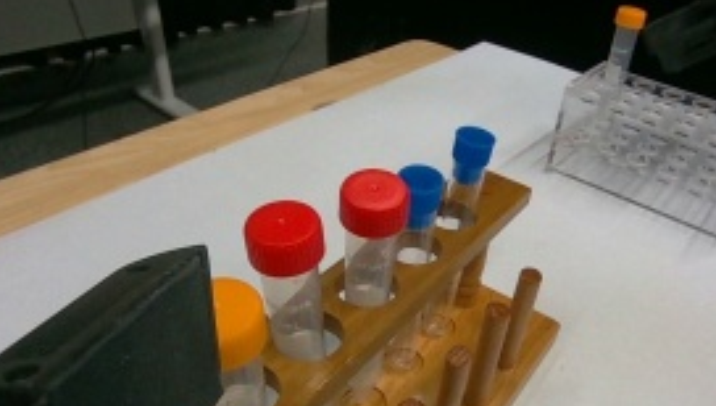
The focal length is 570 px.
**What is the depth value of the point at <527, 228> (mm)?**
Somewhere near 385 millimetres.

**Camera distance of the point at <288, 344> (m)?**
The point at <288, 344> sits about 0.173 metres away.

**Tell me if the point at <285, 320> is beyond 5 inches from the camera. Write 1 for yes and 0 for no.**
1

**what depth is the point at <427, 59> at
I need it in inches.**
Looks like 27.8 inches.

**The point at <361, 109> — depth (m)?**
I'd estimate 0.532 metres.

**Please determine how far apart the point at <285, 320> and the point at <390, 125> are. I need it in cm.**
roughly 36.0 centimetres

